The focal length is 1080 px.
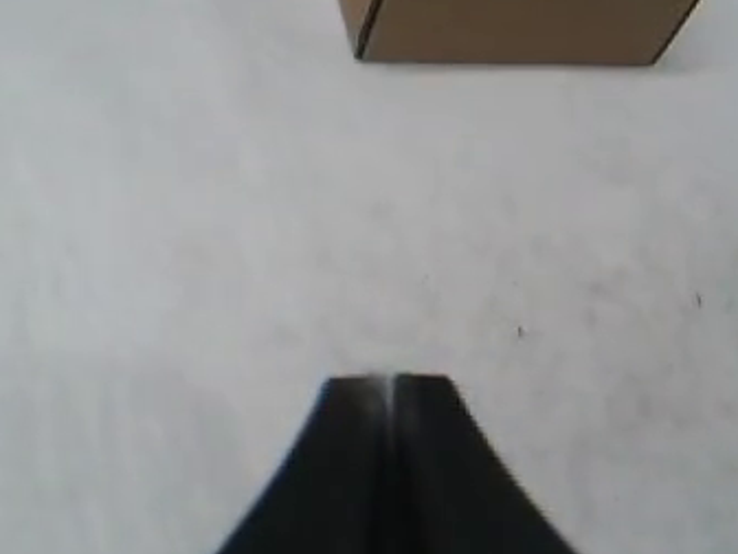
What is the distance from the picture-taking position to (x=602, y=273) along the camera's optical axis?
1.493ft

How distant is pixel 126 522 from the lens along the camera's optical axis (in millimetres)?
342

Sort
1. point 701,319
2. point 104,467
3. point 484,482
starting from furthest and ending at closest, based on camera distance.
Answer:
point 701,319 → point 104,467 → point 484,482

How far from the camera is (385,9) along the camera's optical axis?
458 millimetres

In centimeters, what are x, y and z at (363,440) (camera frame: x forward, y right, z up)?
(10.2, 0.0, -1.5)

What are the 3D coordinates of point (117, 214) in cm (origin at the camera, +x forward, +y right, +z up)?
(41.1, -9.5, 2.4)

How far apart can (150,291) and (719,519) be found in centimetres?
21.8

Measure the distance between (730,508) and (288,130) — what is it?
22.6 cm

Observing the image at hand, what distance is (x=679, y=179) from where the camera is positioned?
50.2 cm

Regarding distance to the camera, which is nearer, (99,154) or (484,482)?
(484,482)

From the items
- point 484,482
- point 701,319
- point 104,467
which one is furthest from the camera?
point 701,319

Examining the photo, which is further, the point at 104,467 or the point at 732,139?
the point at 732,139

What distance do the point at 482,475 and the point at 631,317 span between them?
362mm

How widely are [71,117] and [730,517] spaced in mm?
292

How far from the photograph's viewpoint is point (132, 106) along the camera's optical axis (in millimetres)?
445

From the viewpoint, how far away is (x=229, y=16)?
492mm

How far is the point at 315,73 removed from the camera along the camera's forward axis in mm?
484

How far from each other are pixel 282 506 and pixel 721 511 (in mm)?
342

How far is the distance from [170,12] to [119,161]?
0.095 m

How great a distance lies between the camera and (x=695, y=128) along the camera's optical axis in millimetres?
526

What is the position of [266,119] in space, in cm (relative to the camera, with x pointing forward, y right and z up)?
(46.0, -4.4, 6.7)

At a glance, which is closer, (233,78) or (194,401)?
(194,401)

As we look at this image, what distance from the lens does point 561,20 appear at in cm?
47.8
